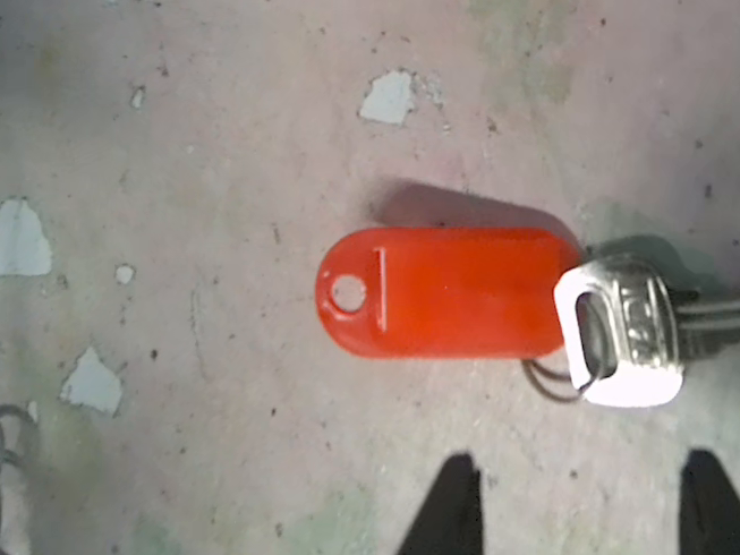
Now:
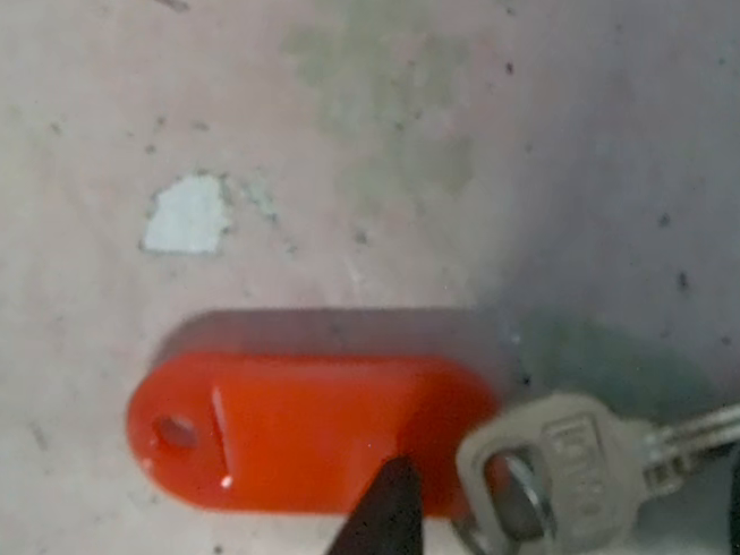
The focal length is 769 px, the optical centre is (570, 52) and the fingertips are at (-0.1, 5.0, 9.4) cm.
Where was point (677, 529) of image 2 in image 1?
[690, 390]
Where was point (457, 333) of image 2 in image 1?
[547, 205]
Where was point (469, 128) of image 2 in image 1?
[572, 60]
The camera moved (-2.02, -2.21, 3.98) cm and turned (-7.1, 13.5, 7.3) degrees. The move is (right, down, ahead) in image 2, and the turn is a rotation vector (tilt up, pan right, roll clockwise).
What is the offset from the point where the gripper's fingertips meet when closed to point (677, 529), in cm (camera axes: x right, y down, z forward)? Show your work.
Same point in image 1: (690, 390)
Lens distortion: small
Corrected for the turn = (690, 390) rotated by (7.1, -13.5, -7.3) degrees = (540, 272)
Parallax in y = 272 - 529 = -257 px
Pixels from centre = 272 - 52 = 220 px
Depth = (focal length * move down - pixels from centre * move ahead) / parallax = (769 * (-2.21) - 220 * 3.98) / (-257) = (-1699.49 - 875.6) / (-257) = -2575.09 / (-257) = 10.0 cm
Right of the camera ~ 1.4 cm
Down from the camera ~ 5.8 cm
From the fingertips = (right, down, depth) - fingertips = (1.4, 5.8, 10.0) - (-0.1, 5.0, 9.4) = (1.5, 0.8, 0.6) cm
Is that point where the fingertips would close? yes
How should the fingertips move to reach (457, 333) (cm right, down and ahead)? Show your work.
Same point in image 1: (547, 205)
Lens distortion: small
Corrected for the turn = (547, 205) rotated by (7.1, -13.5, -7.3) degrees = (377, 124)
Parallax in y = 124 - 333 = -209 px
Pixels from centre = 124 - 52 = 72 px
Depth = (focal length * move down - pixels from centre * move ahead) / parallax = (769 * (-2.21) - 72 * 3.98) / (-209) = (-1699.49 - 286.56) / (-209) = -1986.05 / (-209) = 9.5 cm
Right of the camera ~ -1.4 cm
Down from the camera ~ 3.2 cm
From the fingertips = (right, down, depth) - fingertips = (-1.4, 3.2, 9.5) - (-0.1, 5.0, 9.4) = (-1.3, -1.8, 0.1) cm
Is that point where the fingertips would close? maybe
